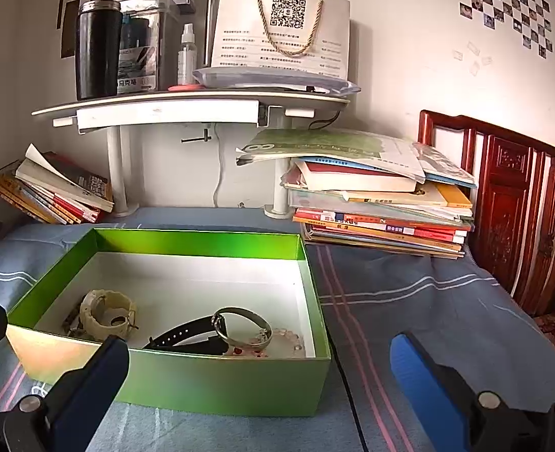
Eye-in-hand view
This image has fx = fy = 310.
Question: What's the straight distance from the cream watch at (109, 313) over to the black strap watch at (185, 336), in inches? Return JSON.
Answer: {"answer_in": 4.1}

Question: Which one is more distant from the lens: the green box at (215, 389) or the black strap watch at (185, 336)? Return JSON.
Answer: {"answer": "black strap watch"}

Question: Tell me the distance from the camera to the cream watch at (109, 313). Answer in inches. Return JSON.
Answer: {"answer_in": 12.2}

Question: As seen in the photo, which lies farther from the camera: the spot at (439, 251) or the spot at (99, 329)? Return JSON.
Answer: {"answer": "spot at (439, 251)"}

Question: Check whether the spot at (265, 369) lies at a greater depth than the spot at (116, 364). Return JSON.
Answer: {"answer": true}

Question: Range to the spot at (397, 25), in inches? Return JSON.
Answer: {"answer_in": 22.7}

